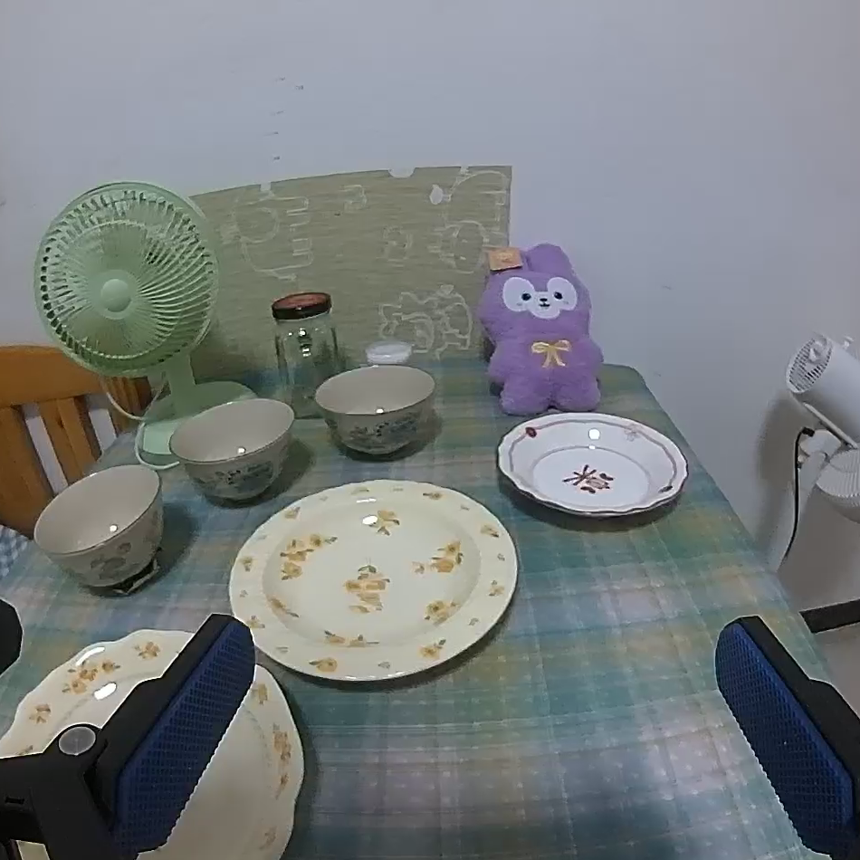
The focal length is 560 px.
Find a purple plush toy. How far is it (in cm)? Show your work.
Position in the image: (545, 361)
Endpoints: (490, 339), (589, 323)
Apparent size = sqrt((589 - 490)^2 + (339 - 323)^2) = 100 px
True size ≈ 12.0 cm
Distance from the camera = focal length * true size / apparent size = 560 * 12.0 / 100 = 67.2 cm
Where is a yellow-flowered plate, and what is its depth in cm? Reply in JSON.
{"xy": [364, 582], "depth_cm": 41.0}
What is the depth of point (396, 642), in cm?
35.2
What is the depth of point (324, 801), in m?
0.262
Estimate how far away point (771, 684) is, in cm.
8.3
